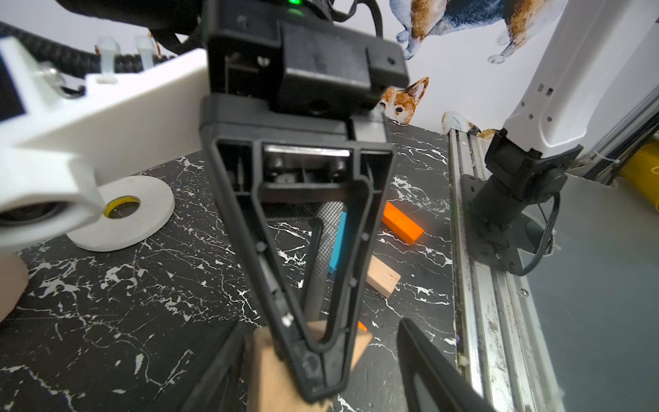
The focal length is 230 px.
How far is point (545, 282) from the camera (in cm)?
32.6
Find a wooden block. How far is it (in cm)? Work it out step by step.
Position in the image: (383, 278)
Opposite edges: (372, 286), (388, 266)
Apparent span = √((388 − 372)² + (286 − 266)²) = 26 px
Physical span ≈ 3.1 cm
Distance from the camera = focal length × physical span ÷ apparent span = 230 × 3.1 ÷ 26 = 27.4 cm
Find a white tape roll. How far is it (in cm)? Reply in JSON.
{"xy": [108, 235], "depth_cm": 28.1}
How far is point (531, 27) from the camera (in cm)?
44.2
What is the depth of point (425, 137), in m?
0.563
